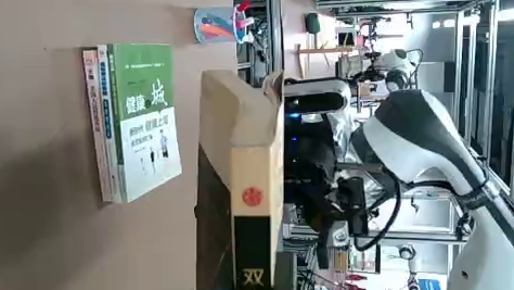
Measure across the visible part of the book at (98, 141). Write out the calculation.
Physical size ≈ 22.3 cm
Opposite edges: (89, 50), (104, 200)
Size in pixels = √((104 − 89)² + (200 − 50)²) = 151 px
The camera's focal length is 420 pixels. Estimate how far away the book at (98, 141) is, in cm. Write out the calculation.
Depth = focal length × physical size / size in pixels = 420 × 22.3 / 151 = 62.0 cm
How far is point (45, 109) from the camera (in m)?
0.53
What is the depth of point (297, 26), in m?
2.20
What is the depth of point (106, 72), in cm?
59.9
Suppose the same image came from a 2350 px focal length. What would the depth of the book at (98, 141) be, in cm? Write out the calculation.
Depth = focal length × physical size / size in pixels = 2350 × 22.3 / 151 = 347.1 cm
